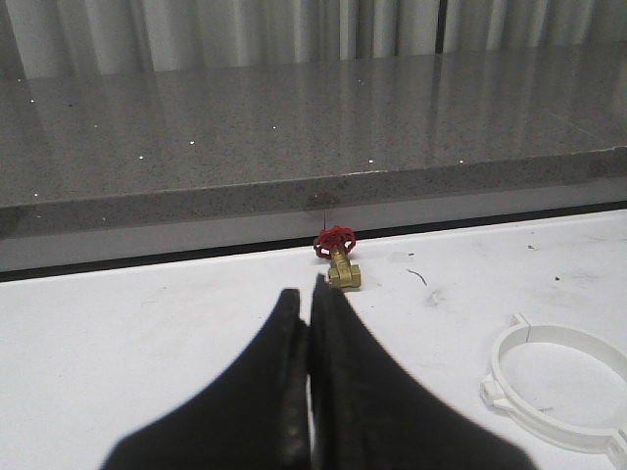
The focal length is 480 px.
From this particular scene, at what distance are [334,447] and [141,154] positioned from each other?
637mm

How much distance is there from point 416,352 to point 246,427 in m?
0.415

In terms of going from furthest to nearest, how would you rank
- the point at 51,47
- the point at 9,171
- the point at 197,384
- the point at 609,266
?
the point at 51,47 → the point at 9,171 → the point at 609,266 → the point at 197,384

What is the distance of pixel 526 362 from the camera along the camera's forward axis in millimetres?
439

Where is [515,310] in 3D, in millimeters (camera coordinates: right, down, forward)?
(208, 101, 499)

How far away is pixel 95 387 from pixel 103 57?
83.3cm

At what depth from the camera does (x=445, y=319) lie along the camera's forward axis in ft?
1.608

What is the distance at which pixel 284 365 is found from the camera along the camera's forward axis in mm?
86

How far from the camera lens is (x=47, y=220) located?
0.545m

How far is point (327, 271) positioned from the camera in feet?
1.860

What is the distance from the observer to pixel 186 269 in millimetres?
579

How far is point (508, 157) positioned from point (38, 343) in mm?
568

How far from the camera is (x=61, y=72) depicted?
42.10 inches

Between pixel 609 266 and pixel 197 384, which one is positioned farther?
pixel 609 266

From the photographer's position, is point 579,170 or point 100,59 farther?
point 100,59

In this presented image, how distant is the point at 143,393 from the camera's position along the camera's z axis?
420mm

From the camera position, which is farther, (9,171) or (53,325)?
(9,171)

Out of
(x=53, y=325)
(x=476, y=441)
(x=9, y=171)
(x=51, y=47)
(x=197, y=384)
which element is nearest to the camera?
(x=476, y=441)

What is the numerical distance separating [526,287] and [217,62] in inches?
33.52

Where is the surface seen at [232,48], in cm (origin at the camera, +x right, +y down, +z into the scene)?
(-18.3, -36.9, 108.0)

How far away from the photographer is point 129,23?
1.051 metres

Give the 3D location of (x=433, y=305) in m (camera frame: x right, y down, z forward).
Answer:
(0.126, 0.097, 0.510)

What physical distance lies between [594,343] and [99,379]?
1.485 ft
